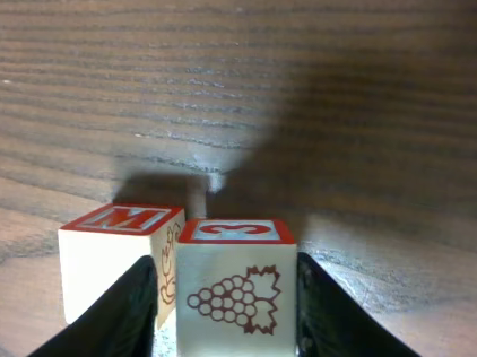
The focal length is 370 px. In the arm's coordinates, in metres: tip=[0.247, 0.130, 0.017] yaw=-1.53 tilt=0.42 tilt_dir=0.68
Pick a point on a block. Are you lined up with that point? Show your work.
Block: at (235, 253)
Where the gripper would land: (217, 286)
Gap right in the image ≈ 0.006 m
Gap up in the image ≈ 0.011 m
Image right, in the arm's axes = (cos(yaw), sin(yaw)) = (cos(-1.53), sin(-1.53)) = (0.041, -0.999)
Image up, in the arm's axes = (-sin(yaw), cos(yaw)) = (0.999, 0.041)
Move = gap right · image right + gap up · image up = 0.006 · (0.041, -0.999) + 0.011 · (0.999, 0.041) = (0.011, -0.006) m
New position = tip + move = (0.247, 0.130) + (0.011, -0.006) = (0.258, 0.124) m
Length of the move = √(0.011² + (-0.006)²) = 0.013 m
Lined up (within 0.02 m)? 0.013 < 0.02, so yes
